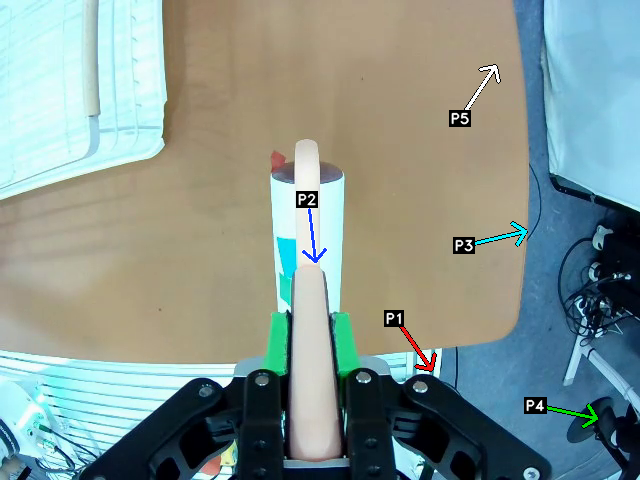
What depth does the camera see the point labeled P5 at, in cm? 34.4
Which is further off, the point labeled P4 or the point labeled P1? point labeled P4
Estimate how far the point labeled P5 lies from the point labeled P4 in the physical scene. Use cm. 205.4
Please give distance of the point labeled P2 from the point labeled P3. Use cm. 34.4
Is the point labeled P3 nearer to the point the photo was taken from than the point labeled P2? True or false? False
